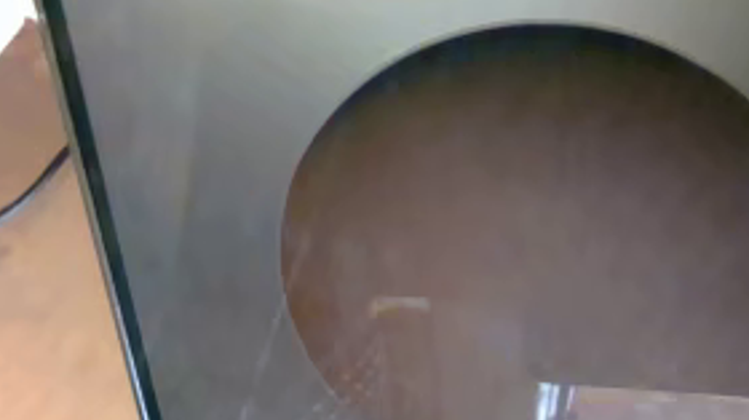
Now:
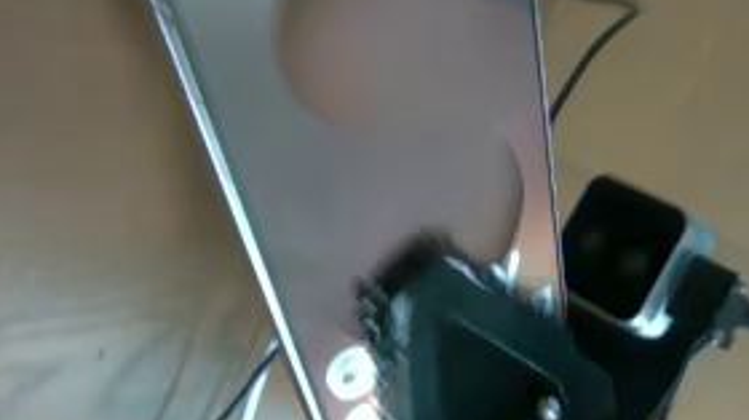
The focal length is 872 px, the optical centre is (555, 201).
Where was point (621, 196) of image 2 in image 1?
moved
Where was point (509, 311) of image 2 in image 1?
moved
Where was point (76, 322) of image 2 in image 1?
out of view
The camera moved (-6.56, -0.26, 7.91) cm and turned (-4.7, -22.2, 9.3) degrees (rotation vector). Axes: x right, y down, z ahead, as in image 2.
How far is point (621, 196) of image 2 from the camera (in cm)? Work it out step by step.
Match in image 1: it moved, so can't triangulate
Estimated depth: about 28.4 cm
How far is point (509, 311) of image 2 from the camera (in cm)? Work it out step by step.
Match in image 1: it moved, so can't triangulate
Estimated depth: about 21.5 cm
